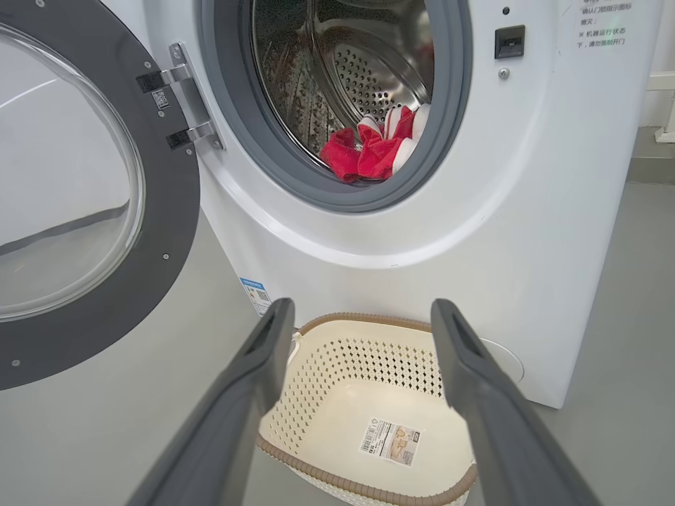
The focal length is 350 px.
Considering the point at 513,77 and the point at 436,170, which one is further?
the point at 436,170

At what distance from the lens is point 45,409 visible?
0.702 meters

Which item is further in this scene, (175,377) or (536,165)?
(175,377)

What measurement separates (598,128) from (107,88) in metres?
0.488

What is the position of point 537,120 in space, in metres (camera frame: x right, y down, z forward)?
(0.162, -0.107, 0.271)

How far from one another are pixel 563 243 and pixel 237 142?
0.418 metres

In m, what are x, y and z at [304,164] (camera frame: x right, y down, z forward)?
(-0.048, -0.127, 0.503)

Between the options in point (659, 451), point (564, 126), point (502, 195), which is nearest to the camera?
point (564, 126)

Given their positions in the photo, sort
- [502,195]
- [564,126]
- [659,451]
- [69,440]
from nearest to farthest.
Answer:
[564,126], [502,195], [659,451], [69,440]

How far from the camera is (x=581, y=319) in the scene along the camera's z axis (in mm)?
346

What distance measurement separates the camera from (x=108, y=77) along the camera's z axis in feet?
1.288

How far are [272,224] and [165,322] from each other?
19.32 inches

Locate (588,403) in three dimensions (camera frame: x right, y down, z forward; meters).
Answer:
(0.348, 0.210, 0.459)

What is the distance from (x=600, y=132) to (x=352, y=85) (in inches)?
20.39

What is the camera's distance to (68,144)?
0.398 meters

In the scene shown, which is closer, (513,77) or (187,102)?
(513,77)

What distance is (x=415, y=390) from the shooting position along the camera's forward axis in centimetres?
53.2

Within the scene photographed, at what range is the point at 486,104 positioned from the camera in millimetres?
296

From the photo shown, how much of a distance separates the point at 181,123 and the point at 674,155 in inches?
41.88

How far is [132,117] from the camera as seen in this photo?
420 millimetres

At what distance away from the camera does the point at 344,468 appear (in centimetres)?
46.8

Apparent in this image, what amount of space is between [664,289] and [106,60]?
2.963 ft

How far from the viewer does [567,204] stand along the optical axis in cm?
28.9
